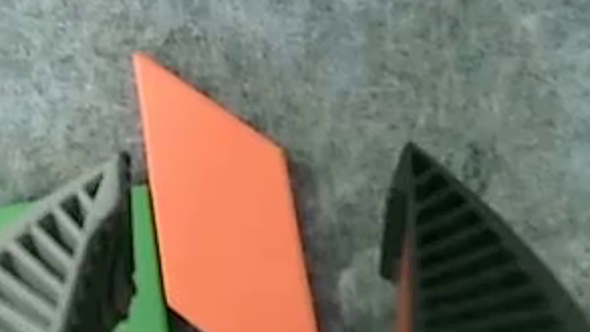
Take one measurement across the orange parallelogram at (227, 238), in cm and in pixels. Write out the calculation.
Actual size ≈ 2.6 cm
Endpoints: (159, 251), (301, 226)
Size in pixels = √((301 − 159)² + (251 − 226)²) = 144 px
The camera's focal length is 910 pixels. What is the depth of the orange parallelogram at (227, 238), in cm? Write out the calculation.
Distance = focal length × actual size / size in pixels = 910 × 2.6 / 144 = 16.4 cm
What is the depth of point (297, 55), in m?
0.183
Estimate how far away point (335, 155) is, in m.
0.177
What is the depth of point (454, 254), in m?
0.109
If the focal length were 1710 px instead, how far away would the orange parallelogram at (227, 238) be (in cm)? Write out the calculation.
Distance = focal length × actual size / size in pixels = 1710 × 2.6 / 144 = 30.9 cm
